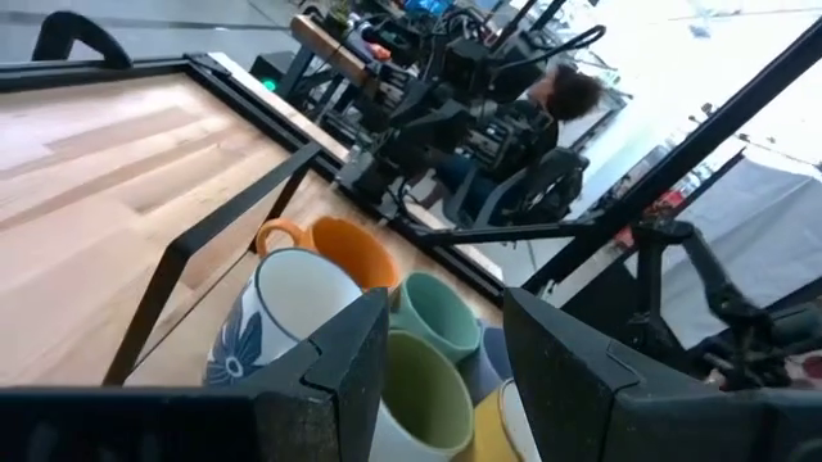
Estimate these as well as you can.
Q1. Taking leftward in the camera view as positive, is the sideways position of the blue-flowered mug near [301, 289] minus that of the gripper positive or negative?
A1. positive

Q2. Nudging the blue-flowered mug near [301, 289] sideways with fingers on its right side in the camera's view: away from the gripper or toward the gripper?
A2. away from the gripper

